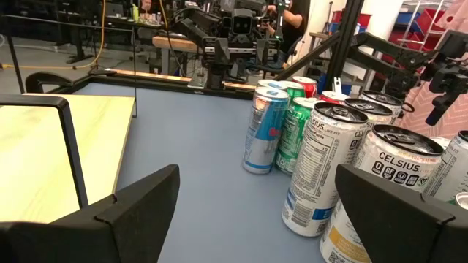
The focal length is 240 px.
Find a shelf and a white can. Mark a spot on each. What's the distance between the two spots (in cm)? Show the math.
Shelf: at (44, 153), depth ~ 27.7 cm
White can: at (321, 164), depth ~ 24.1 cm
Gap in the image plane ~ 31.4 cm
Depth gap = 27.7 - 24.1 = 3.6 cm
Straight-line distance = sqrt(gap in the image plane**2 + depth gap**2) = sqrt(31.4**2 + 3.6**2) = 31.6 cm
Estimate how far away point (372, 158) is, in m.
0.198
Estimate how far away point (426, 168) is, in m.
0.183
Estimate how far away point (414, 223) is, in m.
0.065
